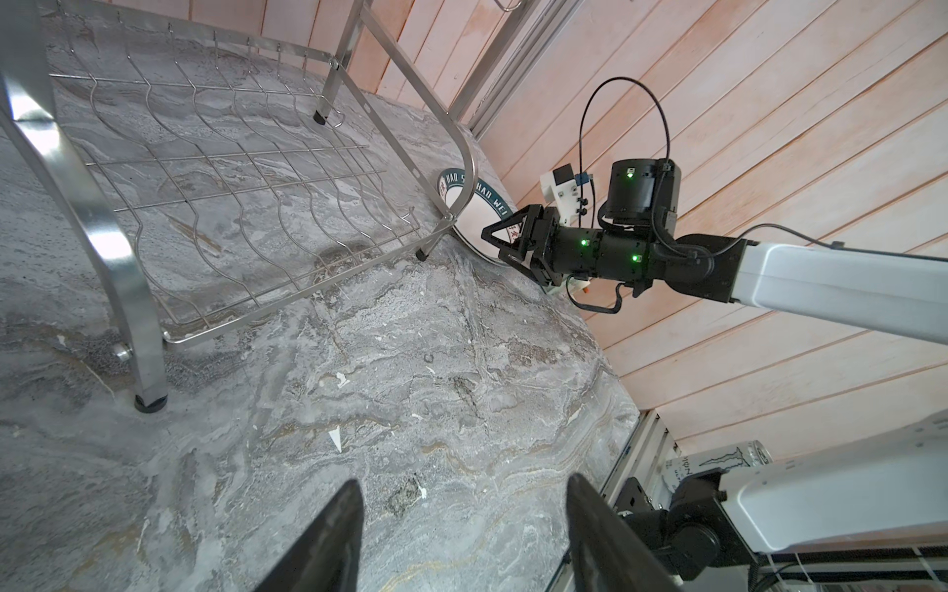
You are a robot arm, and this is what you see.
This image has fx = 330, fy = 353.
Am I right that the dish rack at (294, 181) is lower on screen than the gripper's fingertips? no
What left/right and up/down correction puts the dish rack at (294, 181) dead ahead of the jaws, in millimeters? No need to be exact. 193 millimeters to the left; 35 millimeters up
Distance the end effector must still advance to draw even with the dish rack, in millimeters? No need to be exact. 347 millimeters
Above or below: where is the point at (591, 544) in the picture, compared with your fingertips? below
